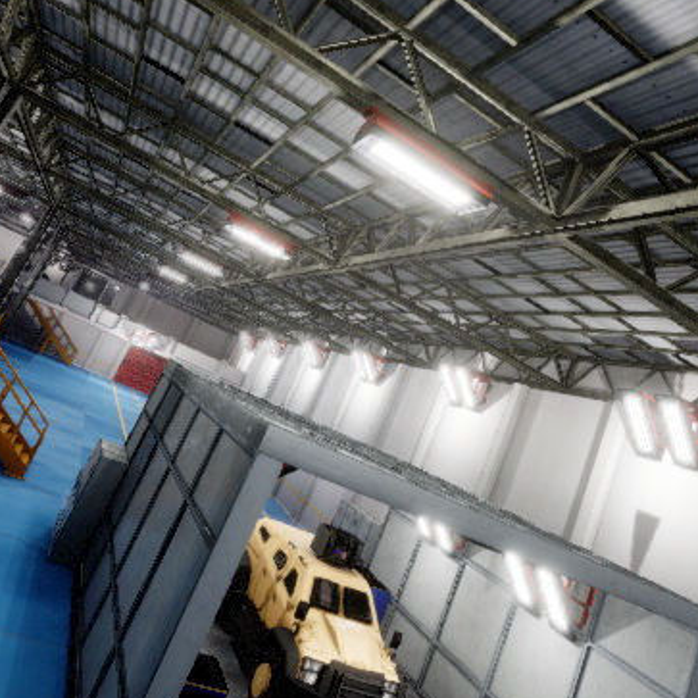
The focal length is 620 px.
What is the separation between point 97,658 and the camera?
30.2 feet

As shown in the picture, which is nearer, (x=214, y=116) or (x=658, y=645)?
(x=658, y=645)

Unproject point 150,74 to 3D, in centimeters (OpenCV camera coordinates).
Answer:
(-368, -517, 1106)

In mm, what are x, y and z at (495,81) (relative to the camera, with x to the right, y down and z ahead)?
(1751, -3203, 6887)

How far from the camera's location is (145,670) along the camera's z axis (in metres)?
7.25

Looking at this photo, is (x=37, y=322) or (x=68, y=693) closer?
(x=68, y=693)

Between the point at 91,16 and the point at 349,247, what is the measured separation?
6901 millimetres

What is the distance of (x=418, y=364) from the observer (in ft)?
82.8

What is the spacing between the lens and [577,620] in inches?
469

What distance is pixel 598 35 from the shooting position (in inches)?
216

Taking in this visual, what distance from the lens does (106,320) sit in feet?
146

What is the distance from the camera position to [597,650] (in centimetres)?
1136

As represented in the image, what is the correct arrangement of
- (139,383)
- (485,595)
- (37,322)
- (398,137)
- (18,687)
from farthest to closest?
1. (139,383)
2. (37,322)
3. (485,595)
4. (18,687)
5. (398,137)

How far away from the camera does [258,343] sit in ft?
164

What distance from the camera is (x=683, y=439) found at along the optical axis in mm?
12839

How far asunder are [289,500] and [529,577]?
767 inches

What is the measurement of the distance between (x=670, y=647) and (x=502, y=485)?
7.88m

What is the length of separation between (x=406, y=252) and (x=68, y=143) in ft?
43.9

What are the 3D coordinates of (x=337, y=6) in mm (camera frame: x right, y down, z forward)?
(-132, -4005, 6700)

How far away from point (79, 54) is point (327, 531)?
10.6m

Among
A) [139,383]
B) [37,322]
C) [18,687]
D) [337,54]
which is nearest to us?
[337,54]

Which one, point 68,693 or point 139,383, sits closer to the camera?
point 68,693

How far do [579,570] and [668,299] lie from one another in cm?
392
